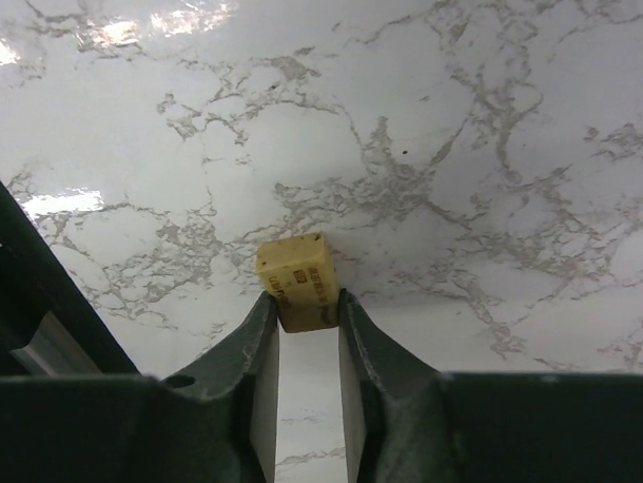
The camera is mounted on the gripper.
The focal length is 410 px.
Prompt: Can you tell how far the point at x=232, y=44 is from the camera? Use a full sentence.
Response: In camera coordinates, the point at x=232, y=44 has a depth of 3.8 inches.

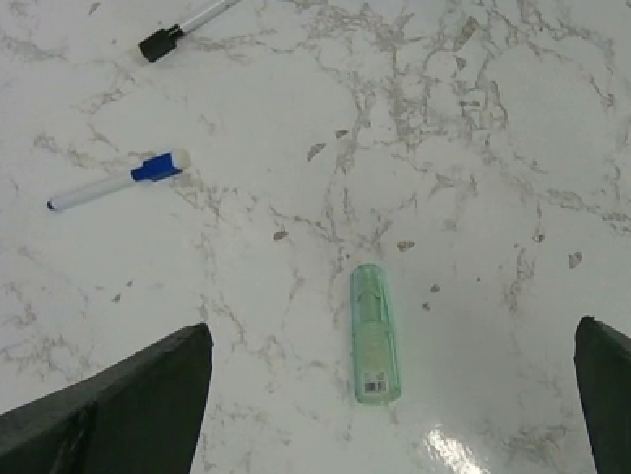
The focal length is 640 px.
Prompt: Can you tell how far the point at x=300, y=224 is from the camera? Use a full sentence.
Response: In camera coordinates, the point at x=300, y=224 has a depth of 16.8 inches.

